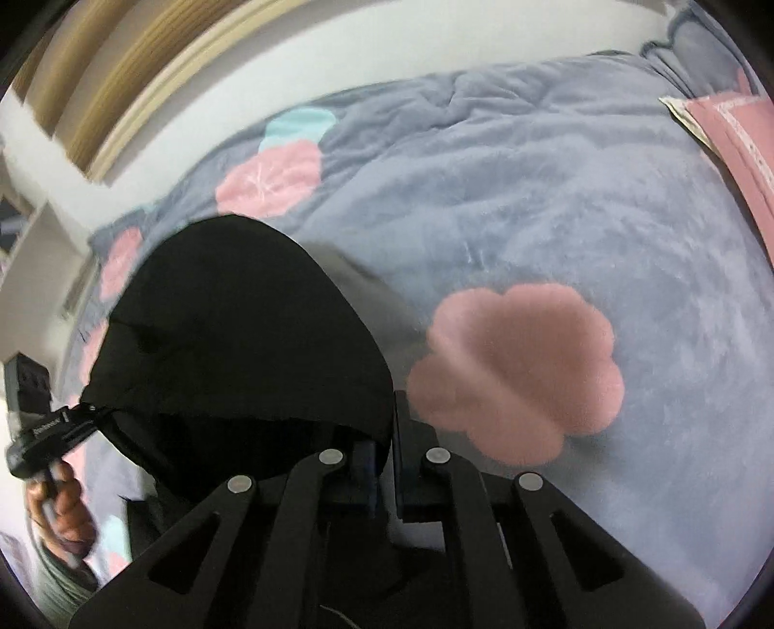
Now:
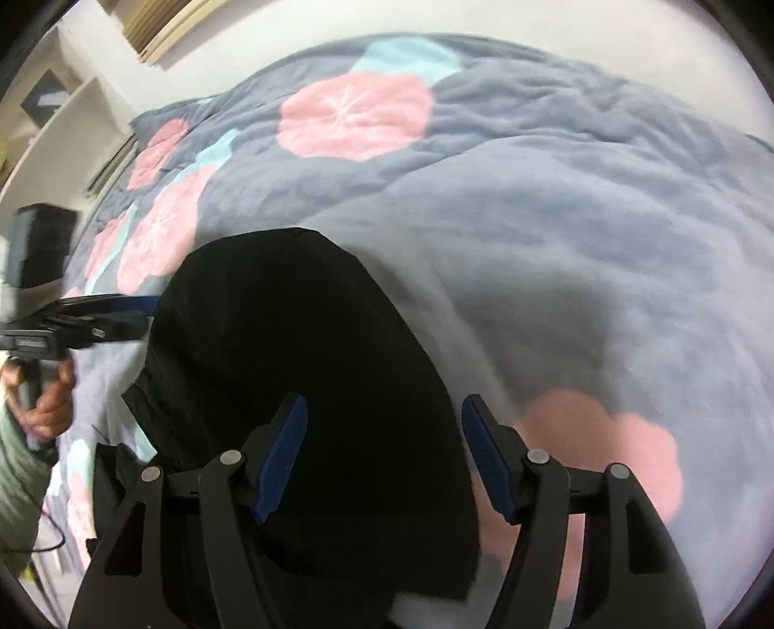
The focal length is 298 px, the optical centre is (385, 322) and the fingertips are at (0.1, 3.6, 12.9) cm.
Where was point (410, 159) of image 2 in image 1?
[314, 200]
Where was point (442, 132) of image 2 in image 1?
[332, 173]
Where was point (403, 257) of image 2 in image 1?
[323, 260]
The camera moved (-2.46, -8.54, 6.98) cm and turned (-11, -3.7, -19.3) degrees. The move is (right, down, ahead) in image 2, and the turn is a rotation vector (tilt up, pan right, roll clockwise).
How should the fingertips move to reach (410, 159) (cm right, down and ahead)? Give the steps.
In image 1: (314, 200)
Lens distortion: noticeable, but triangulation still works here
With the camera's turn undone = (314, 200) rotated by (11, 3.7, 19.3) degrees = (386, 113)
Disparity in y = 113 − 159 = -46 px
Pixels from centre = 113 − 322 = -209 px
Depth = (focal length × move down − pixels from centre × move ahead) / disparity = (298 × (-8.54) − (-209) × 6.98) / (-46) = (-2544.92 − (-1458.82)) / (-46) = -1086.1 / (-46) = 23.6 cm
Right of the camera ≈ 2.2 cm
Down from the camera ≈ -14.5 cm
From the fingertips = (right, down, depth) − fingertips = (2.2, -14.5, 23.6) − (0.1, 3.6, 12.9) = (2.1, -18.1, 10.7) cm
Between the fingers? no
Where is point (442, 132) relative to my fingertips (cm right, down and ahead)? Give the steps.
In image 1: (332, 173)
Lens distortion: too large to triangulate
Estimated depth ≈ 23.9 cm
Right of the camera ≈ 5.4 cm
Down from the camera ≈ -18.1 cm
From the fingertips = (right, down, depth) − fingertips = (5.4, -18.1, 23.9) − (0.1, 3.6, 12.9) = (5.3, -21.7, 11.0) cm
Between the fingers? no
